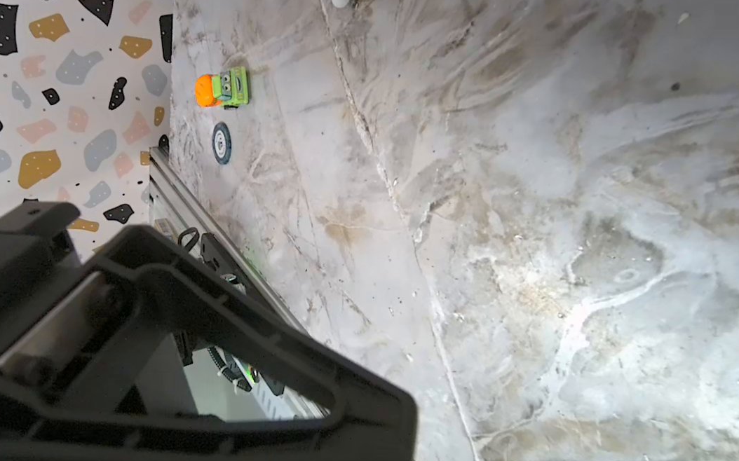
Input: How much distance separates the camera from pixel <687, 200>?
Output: 20.0 centimetres
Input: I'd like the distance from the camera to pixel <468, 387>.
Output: 28.3 centimetres
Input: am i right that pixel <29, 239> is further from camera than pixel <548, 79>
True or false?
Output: false
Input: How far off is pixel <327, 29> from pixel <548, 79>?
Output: 17.1 centimetres
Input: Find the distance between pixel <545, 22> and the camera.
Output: 23.3 centimetres
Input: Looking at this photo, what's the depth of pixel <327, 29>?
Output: 34.4 centimetres
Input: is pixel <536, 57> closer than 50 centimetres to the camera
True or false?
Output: true
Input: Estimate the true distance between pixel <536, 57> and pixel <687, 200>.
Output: 8.6 centimetres
